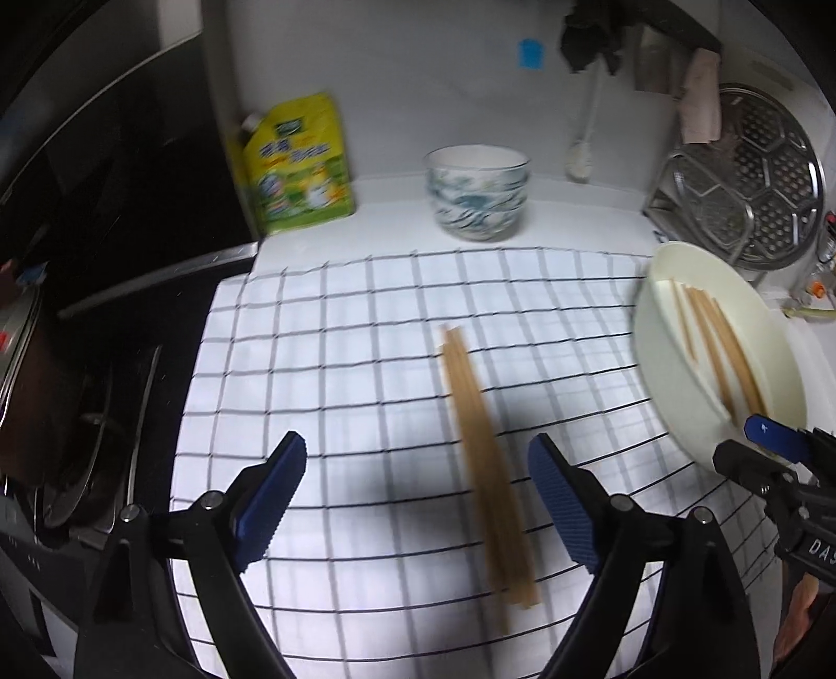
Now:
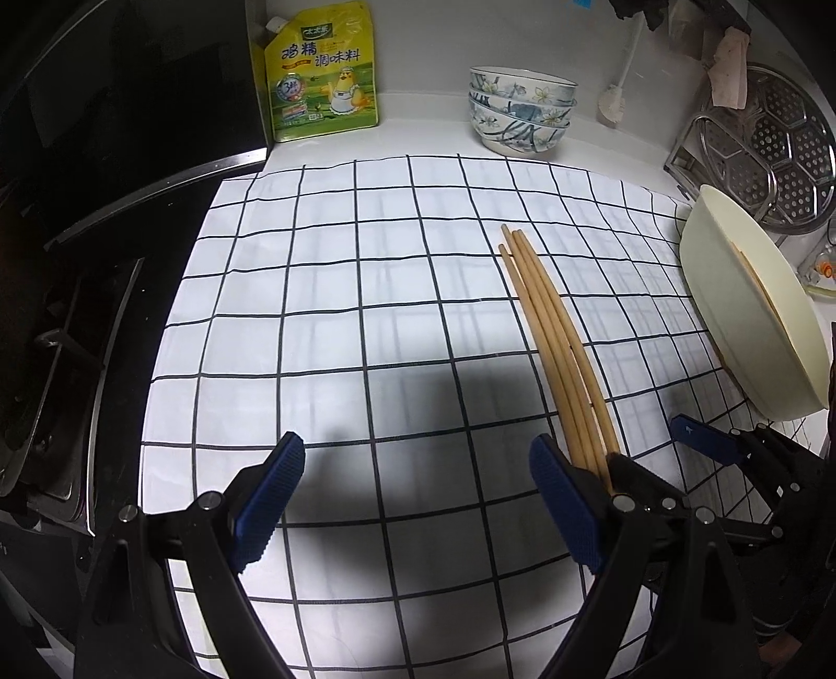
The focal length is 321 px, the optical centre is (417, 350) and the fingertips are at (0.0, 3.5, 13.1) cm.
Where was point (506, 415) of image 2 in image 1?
[423, 493]
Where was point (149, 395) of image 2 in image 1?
[174, 466]
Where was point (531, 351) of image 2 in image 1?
[449, 443]
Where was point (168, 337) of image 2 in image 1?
[186, 423]
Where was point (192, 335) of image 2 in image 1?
[203, 423]
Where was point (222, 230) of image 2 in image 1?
[221, 333]
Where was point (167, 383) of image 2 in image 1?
[187, 459]
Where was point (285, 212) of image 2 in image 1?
[269, 319]
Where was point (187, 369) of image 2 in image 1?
[202, 449]
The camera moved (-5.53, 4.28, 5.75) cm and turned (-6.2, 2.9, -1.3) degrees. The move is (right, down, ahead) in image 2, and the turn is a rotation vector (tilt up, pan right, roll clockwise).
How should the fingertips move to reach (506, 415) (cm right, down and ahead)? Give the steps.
In image 1: (423, 493)
Lens distortion: small
Corrected for the turn = (423, 493) rotated by (6.2, -2.9, 1.3) degrees = (404, 453)
Disparity in x = 404 - 506 = -102 px
Pixels from centre = 404 - 417 = -13 px
Depth = (focal length * move right - pixels from centre * move ahead) / disparity = (321 * (-5.53) - (-13) * 5.75) / (-102) = (-1775.13 - (-74.75)) / (-102) = -1700.38 / (-102) = 16.7 cm
Right of the camera: about 4.9 cm
Down from the camera: about 3.6 cm
From the fingertips = (right, down, depth) - fingertips = (4.9, 3.6, 16.7) - (0.0, 3.5, 13.1) = (4.9, 0.1, 3.6) cm
Between the fingers? no
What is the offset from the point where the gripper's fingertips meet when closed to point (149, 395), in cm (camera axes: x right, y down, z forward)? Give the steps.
In image 1: (174, 466)
Lens distortion: too large to triangulate
Depth: about 13.7 cm
Right of the camera: about -15.7 cm
Down from the camera: about 2.6 cm
From the fingertips = (right, down, depth) - fingertips = (-15.7, 2.6, 13.7) - (0.0, 3.5, 13.1) = (-15.7, -0.9, 0.6) cm
Between the fingers? no
